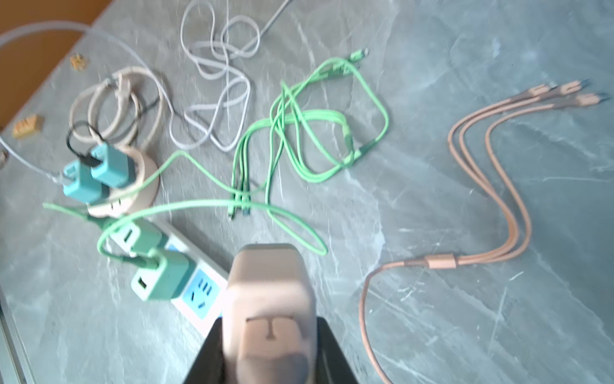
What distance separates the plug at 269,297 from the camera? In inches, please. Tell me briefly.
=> Estimated at 3.1 in.
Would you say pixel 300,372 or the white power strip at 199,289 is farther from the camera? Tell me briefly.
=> The white power strip at 199,289.
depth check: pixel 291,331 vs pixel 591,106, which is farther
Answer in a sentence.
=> Pixel 591,106 is more distant.
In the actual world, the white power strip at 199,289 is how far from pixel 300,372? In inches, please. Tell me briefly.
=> Roughly 9.5 in.
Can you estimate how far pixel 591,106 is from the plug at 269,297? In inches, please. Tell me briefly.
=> Just about 13.7 in.
